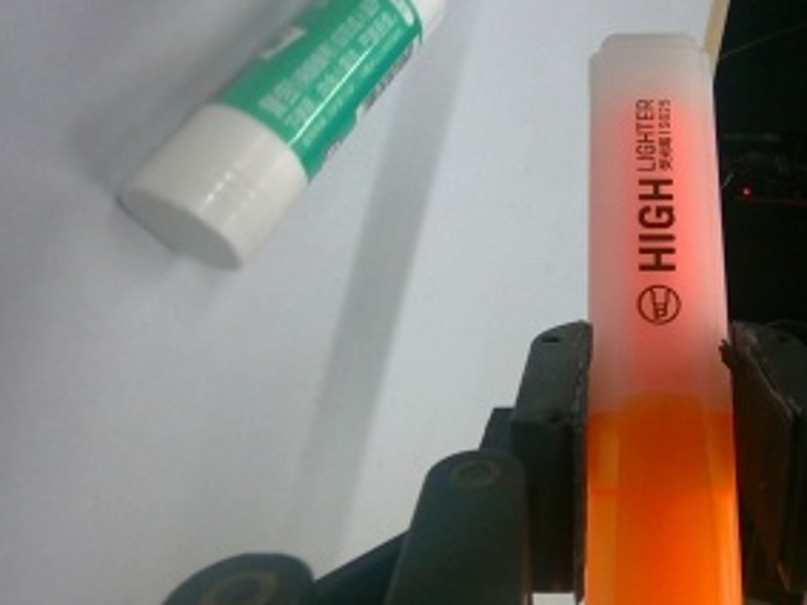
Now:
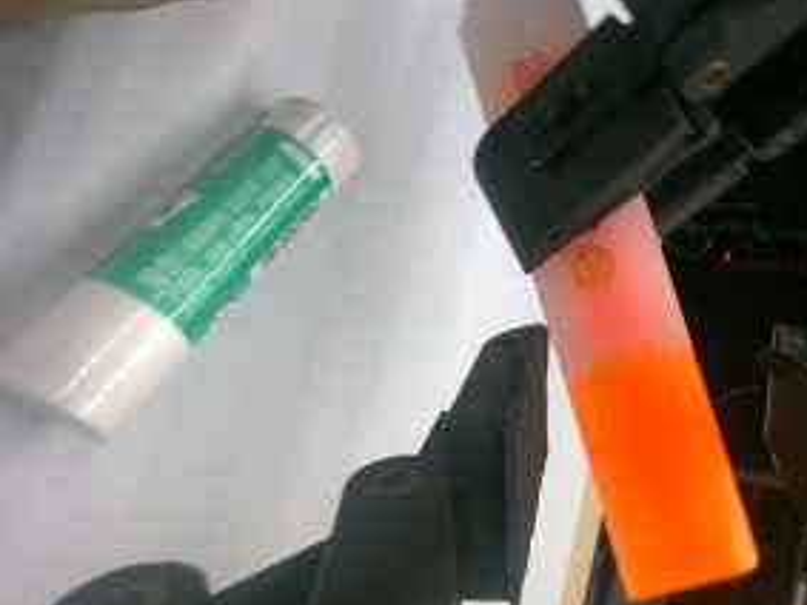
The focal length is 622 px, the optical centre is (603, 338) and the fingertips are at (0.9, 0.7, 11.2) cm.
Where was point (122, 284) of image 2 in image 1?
[246, 109]
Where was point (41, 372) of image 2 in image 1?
[183, 185]
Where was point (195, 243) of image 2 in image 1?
[307, 75]
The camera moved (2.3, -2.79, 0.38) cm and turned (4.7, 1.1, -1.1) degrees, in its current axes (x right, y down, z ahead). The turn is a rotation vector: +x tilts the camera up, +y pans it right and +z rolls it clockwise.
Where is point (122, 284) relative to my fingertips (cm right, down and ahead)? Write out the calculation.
Same point in image 1: (246, 109)
Lens distortion: small
Without the rotation = (246, 109) rotated by (-4.7, -1.1, 1.1) degrees = (244, 156)
Disparity in y = 156 - 284 = -128 px
Pixels from centre = 156 - 338 = -182 px
Depth = (focal length * move down - pixels from centre * move ahead) / disparity = (622 * (-2.79) - (-182) * 0.38) / (-128) = (-1735.38 - (-69.16)) / (-128) = -1666.22 / (-128) = 13.0 cm
Right of the camera = (x - centre x) * depth / focal length = (122 - 603) * 13.0 / 622 = -10.1 cm
Down from the camera = (y - centre y) * depth / focal length = (284 - 338) * 13.0 / 622 = -1.1 cm
Offset = (right, down, depth) - fingertips = (-10.1, -1.1, 13.0) - (0.9, 0.7, 11.2) = (-11.0, -1.8, 1.8) cm
Between the fingers? no
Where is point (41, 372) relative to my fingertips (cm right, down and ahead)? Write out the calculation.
Same point in image 1: (183, 185)
Lens distortion: small
Without the rotation = (183, 185) rotated by (-4.7, -1.1, 1.1) degrees = (175, 228)
Disparity in y = 228 - 372 = -144 px
Pixels from centre = 228 - 338 = -110 px
Depth = (focal length * move down - pixels from centre * move ahead) / disparity = (622 * (-2.79) - (-110) * 0.38) / (-144) = (-1735.38 - (-41.8)) / (-144) = -1693.58 / (-144) = 11.8 cm
Right of the camera = (x - centre x) * depth / focal length = (41 - 603) * 11.8 / 622 = -10.7 cm
Down from the camera = (y - centre y) * depth / focal length = (372 - 338) * 11.8 / 622 = 0.6 cm
Offset = (right, down, depth) - fingertips = (-10.7, 0.6, 11.8) - (0.9, 0.7, 11.2) = (-11.6, -0.1, 0.6) cm
Between the fingers? no
